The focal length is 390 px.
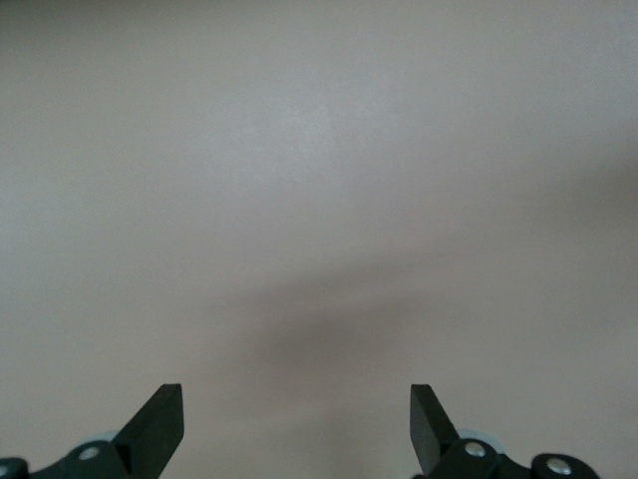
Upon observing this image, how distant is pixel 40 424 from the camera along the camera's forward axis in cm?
61.2

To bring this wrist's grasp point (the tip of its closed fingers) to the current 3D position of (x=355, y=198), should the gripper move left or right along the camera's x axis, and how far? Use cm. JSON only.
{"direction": "right", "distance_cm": 5.9}

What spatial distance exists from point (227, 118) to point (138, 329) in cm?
34.6

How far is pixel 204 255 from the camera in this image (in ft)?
1.882

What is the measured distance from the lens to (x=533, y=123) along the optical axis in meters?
0.547

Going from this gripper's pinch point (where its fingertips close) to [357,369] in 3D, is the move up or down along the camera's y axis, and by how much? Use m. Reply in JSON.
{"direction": "down", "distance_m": 0.133}

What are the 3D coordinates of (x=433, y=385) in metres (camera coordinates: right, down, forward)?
(0.174, 0.223, 0.604)

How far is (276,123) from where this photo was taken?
546 mm

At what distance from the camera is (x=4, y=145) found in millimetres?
549

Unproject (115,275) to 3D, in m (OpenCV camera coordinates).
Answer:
(-0.311, 0.048, 0.578)

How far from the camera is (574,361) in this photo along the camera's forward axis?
0.599m

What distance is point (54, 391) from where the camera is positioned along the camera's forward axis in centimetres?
60.4

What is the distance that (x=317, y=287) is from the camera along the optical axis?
1.906 feet

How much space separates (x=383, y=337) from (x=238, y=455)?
0.997 feet

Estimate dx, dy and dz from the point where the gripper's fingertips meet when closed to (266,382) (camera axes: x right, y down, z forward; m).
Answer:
(-0.076, 0.155, 0.438)

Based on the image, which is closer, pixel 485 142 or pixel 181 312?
pixel 485 142

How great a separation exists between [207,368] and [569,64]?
691 millimetres

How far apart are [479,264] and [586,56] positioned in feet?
1.064

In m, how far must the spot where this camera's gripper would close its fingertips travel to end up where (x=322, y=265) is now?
0.413

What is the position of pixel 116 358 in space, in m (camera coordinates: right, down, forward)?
(-0.320, 0.179, 0.596)

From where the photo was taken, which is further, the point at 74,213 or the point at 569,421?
the point at 569,421

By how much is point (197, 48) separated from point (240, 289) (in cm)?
34.7

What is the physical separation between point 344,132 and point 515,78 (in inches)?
9.92

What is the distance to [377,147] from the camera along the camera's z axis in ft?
1.809

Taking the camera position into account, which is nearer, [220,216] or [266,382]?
[220,216]
